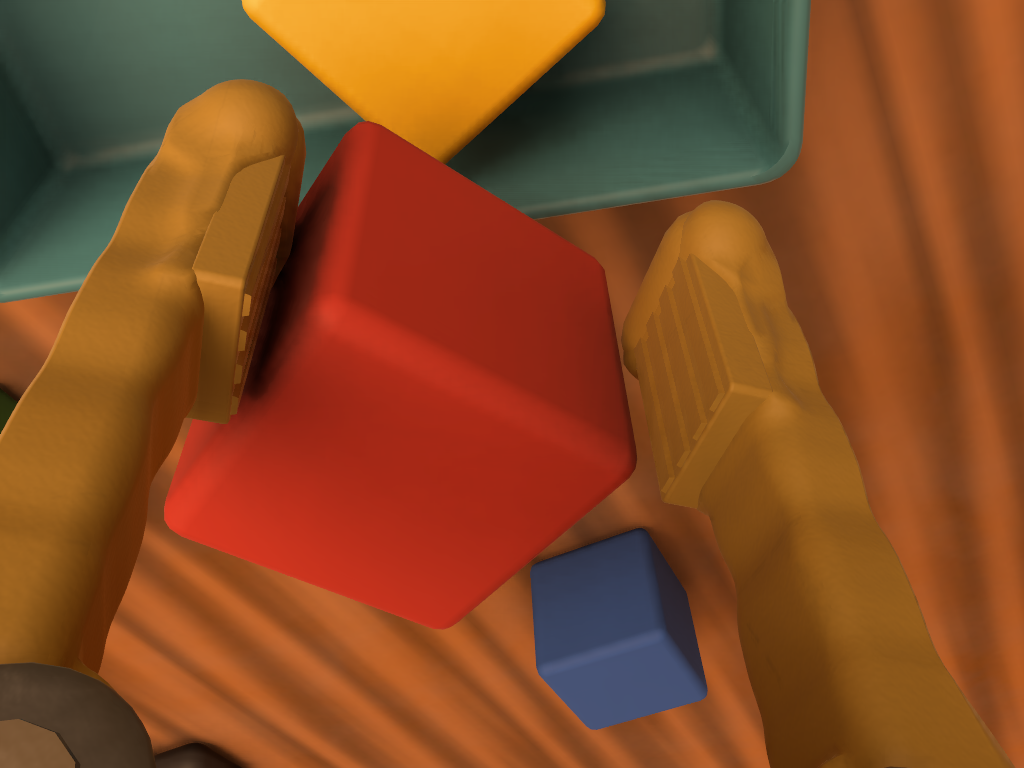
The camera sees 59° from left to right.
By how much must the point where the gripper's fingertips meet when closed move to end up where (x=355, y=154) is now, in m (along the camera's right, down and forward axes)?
(-0.017, -0.011, -0.006)

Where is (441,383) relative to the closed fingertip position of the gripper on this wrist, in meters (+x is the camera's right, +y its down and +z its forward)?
(-0.003, 0.022, -0.025)

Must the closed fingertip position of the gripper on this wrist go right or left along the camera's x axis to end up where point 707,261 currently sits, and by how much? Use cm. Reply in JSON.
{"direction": "right", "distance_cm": 3.2}

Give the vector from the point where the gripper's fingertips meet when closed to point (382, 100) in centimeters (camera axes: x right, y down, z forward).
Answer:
(-2.0, -3.3, 4.2)

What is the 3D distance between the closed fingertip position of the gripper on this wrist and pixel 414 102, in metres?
0.055

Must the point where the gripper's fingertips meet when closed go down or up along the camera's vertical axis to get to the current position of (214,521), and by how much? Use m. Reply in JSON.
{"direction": "down", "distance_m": 0.041}

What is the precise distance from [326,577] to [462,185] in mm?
63

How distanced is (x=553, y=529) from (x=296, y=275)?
0.162ft

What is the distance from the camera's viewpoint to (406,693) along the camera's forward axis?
16.46 inches

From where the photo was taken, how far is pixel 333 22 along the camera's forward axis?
0.543 ft

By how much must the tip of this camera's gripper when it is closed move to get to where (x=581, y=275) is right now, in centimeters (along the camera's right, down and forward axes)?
(1.6, 0.4, 1.2)

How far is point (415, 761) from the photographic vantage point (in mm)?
461

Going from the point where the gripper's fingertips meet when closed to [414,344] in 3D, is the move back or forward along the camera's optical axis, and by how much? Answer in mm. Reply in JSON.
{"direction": "back", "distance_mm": 27}

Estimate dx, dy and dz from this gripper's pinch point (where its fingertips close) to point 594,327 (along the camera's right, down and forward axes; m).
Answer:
(0.018, 0.013, 0.003)

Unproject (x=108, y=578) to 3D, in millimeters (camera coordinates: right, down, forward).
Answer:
(-33, 16, 74)

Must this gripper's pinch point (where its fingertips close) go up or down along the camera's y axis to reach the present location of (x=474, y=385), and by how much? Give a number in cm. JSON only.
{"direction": "down", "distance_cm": 2.2}

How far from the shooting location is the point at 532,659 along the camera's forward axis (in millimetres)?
403

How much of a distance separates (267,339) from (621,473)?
0.162 ft

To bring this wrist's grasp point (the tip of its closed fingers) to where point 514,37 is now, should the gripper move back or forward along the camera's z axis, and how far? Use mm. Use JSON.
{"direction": "forward", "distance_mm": 34}

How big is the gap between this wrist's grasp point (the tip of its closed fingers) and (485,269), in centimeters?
0.8
